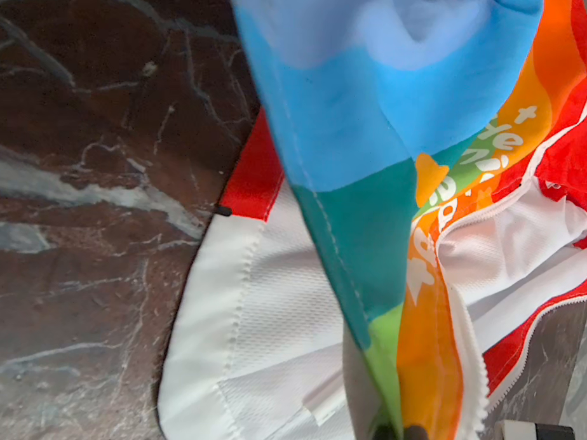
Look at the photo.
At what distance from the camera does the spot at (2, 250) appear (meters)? 0.14 m
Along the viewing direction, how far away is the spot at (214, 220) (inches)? 7 in
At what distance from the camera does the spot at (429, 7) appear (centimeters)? 18 cm
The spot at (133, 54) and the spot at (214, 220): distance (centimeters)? 6 cm
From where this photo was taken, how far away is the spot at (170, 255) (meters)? 0.17 m
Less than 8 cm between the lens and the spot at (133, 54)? Nope
